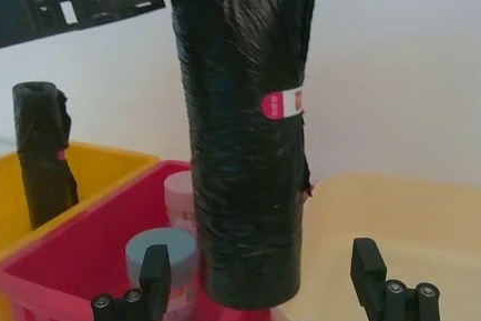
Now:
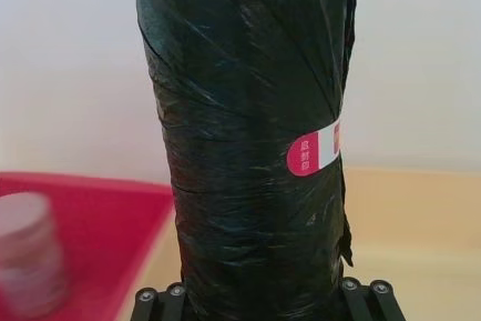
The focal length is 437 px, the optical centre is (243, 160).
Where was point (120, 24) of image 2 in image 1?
hidden
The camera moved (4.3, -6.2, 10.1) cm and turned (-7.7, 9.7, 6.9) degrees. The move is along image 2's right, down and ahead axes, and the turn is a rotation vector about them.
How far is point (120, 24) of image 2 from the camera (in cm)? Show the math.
Same point in image 1: hidden, so can't triangulate
Depth ≈ 38.6 cm
